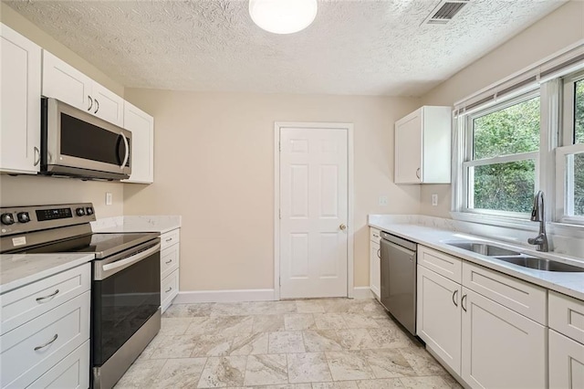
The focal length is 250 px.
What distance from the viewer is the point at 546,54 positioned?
1.73 metres

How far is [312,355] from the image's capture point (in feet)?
6.64

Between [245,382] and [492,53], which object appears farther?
[492,53]

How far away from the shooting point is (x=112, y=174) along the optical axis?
210 centimetres

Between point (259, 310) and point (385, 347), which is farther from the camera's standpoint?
point (259, 310)

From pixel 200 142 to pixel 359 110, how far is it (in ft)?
6.57

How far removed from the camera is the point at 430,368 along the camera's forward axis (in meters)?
1.88

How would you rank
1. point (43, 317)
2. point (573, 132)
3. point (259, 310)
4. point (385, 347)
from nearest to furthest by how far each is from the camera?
point (43, 317), point (573, 132), point (385, 347), point (259, 310)

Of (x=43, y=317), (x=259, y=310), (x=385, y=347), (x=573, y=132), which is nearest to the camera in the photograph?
(x=43, y=317)

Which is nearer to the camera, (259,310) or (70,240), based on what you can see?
(70,240)

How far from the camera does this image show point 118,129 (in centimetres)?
215

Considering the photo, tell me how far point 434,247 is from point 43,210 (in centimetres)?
284

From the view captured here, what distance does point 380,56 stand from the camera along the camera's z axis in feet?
7.38

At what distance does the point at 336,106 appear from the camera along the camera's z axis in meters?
3.14

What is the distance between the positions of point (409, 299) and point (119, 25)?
3143 mm

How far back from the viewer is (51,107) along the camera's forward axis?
1.51 m

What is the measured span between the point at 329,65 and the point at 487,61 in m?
1.36

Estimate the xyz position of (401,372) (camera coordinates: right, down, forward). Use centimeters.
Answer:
(79, 129, 184)

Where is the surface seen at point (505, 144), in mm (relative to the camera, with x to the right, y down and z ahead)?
(1835, -428, 2176)

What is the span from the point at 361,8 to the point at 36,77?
79.9 inches

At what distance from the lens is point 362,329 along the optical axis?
7.91ft

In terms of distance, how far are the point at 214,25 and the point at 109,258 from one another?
175 centimetres

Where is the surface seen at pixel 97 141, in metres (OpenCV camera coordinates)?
(-1.46, -0.40, 1.90)
